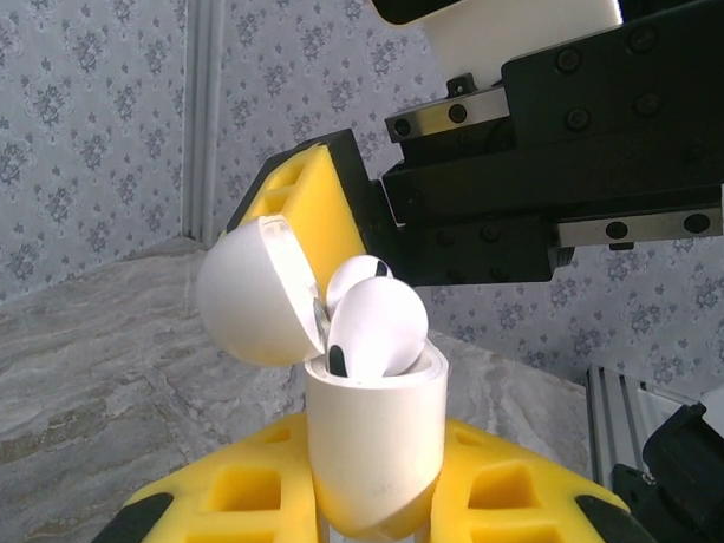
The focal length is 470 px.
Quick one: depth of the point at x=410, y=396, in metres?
0.061 m from the camera.
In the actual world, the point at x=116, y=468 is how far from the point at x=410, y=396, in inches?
Roughly 17.0 in in a straight line.
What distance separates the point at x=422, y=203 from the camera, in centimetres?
The camera is 16.0 cm from the point at x=422, y=203.
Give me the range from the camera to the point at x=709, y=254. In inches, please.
It's roughly 23.6 in from the lens.
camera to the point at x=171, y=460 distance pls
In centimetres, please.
That's 41.6 cm.
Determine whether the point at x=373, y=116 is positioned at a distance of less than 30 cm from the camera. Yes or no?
No
